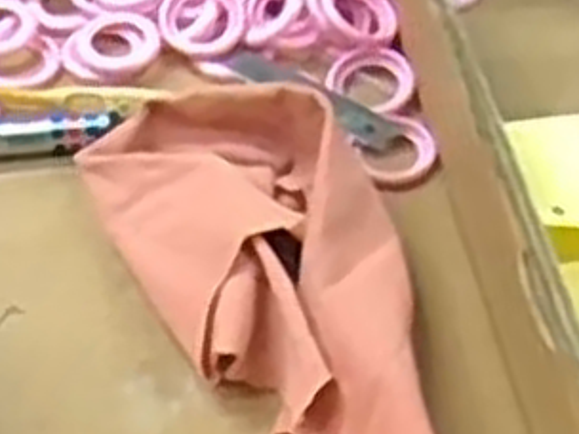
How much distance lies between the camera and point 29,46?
619 mm

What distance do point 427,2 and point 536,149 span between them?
0.255 ft

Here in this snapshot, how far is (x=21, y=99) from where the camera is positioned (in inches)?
23.25

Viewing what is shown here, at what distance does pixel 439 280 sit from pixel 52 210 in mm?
155

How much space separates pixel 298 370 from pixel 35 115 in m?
0.176

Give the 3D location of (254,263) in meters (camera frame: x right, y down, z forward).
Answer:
(-0.013, 0.017, 0.506)

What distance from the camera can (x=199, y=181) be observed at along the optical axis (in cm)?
53.9

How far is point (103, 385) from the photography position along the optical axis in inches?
19.91

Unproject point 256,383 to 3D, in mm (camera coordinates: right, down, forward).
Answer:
(-12, 61, 502)

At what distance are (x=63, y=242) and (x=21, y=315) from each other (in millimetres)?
34

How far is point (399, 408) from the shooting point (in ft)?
1.517

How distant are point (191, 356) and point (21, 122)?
0.455 feet

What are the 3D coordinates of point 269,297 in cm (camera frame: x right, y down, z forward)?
(-0.7, 2.9, 50.1)

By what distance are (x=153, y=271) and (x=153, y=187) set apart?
0.038m

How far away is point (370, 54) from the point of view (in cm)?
61.4

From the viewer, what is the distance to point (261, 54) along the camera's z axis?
2.021 ft

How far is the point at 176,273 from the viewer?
0.520 m

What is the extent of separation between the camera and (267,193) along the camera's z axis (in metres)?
0.553
